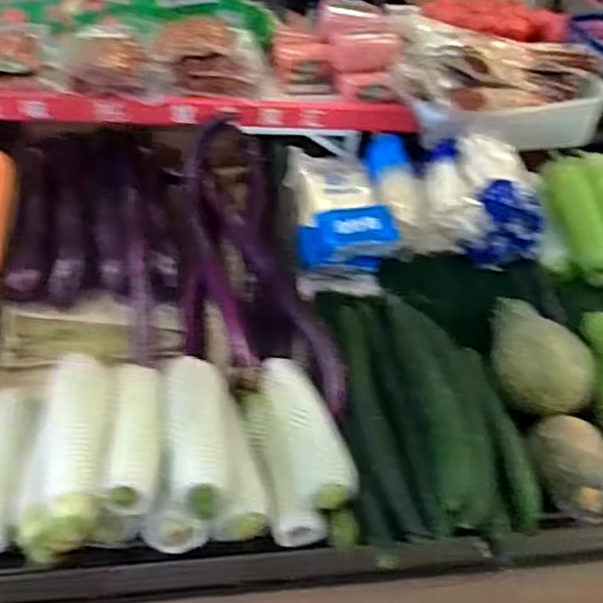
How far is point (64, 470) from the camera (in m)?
0.699
